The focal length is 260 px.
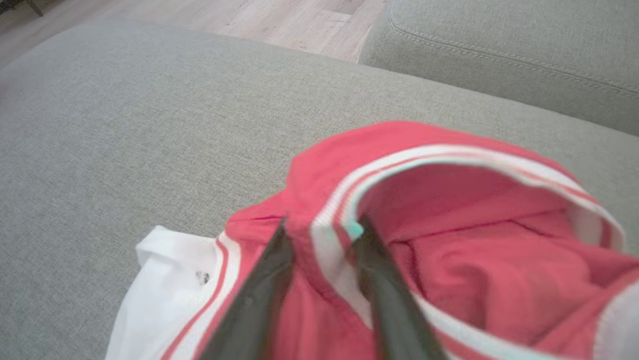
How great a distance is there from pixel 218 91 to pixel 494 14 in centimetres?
32.9

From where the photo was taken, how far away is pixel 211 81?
0.246 metres

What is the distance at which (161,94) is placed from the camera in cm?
24.1

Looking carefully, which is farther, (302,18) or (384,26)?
(302,18)

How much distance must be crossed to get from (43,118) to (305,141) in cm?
26.4

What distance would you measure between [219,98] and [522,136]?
23.4 centimetres

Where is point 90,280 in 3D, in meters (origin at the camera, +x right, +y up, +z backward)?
(-0.135, -0.059, -0.146)

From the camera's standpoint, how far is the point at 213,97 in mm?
230

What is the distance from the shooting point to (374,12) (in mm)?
1006

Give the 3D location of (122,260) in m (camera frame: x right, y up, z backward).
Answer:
(-0.117, -0.048, -0.150)

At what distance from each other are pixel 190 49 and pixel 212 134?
0.486 ft

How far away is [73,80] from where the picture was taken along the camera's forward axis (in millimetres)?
280

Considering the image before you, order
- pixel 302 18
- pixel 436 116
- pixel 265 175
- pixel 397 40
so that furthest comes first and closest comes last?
pixel 302 18 → pixel 397 40 → pixel 436 116 → pixel 265 175

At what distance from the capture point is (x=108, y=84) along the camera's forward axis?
0.864 ft

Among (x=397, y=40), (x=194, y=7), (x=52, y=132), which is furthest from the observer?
(x=194, y=7)

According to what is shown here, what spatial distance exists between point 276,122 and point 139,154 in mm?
106

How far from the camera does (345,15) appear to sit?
1017mm

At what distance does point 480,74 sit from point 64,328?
438 mm

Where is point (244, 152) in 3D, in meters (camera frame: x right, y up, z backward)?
(-0.053, 0.019, -0.187)

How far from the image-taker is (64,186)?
0.626 feet

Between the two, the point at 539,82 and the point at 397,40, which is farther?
the point at 397,40

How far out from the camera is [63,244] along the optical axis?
16.3cm

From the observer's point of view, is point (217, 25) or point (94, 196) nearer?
point (94, 196)
